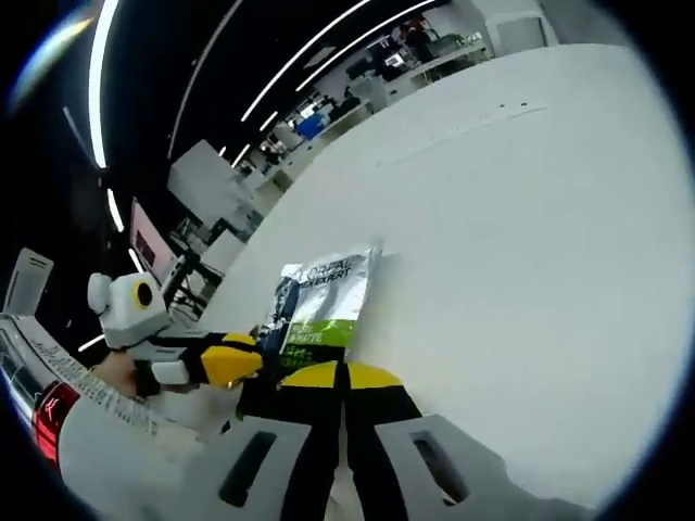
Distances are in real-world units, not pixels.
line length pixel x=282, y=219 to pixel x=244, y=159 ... 5.348 m.
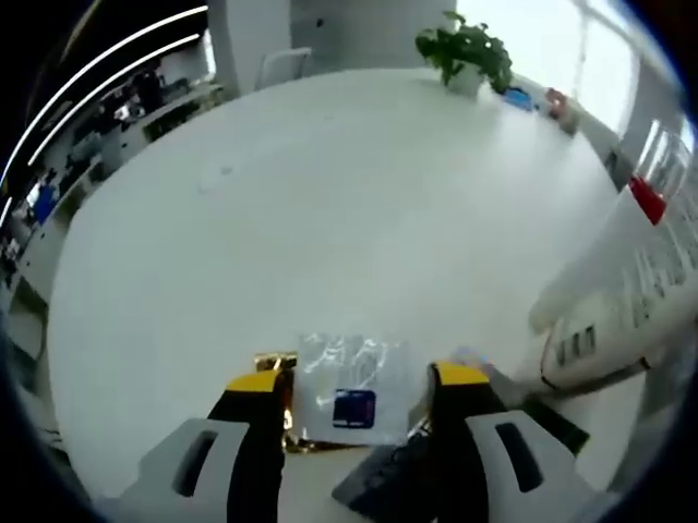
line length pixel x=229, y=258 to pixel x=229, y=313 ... 0.051 m.
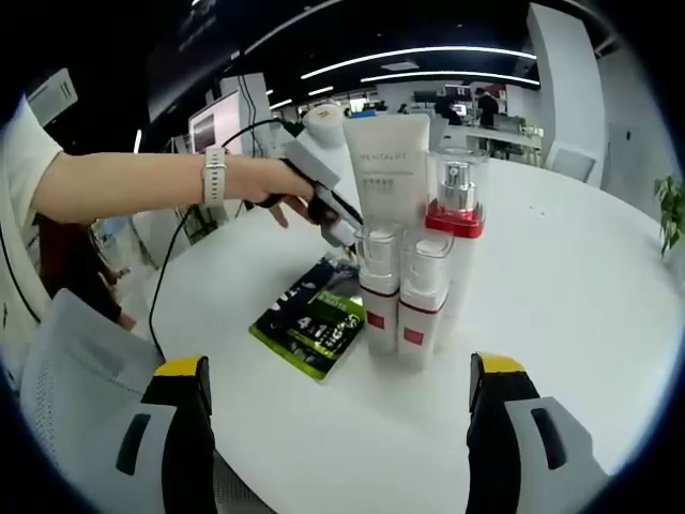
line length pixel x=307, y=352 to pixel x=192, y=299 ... 0.236 m.
